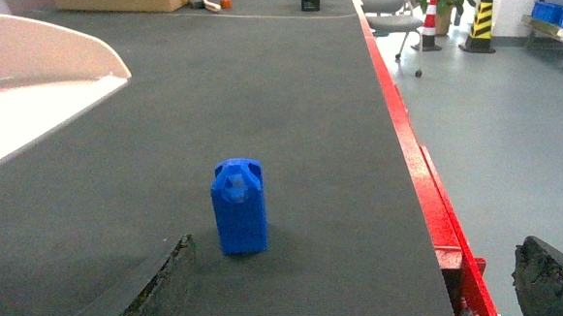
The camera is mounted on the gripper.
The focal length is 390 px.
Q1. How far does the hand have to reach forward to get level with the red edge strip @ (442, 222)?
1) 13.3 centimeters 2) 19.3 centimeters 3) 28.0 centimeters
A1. 3) 28.0 centimeters

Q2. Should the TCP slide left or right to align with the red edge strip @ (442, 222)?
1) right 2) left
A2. 1) right

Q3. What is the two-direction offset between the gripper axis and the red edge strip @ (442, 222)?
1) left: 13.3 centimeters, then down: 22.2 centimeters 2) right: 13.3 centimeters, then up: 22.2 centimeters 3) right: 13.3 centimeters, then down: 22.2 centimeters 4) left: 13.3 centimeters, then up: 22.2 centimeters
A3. 3) right: 13.3 centimeters, then down: 22.2 centimeters

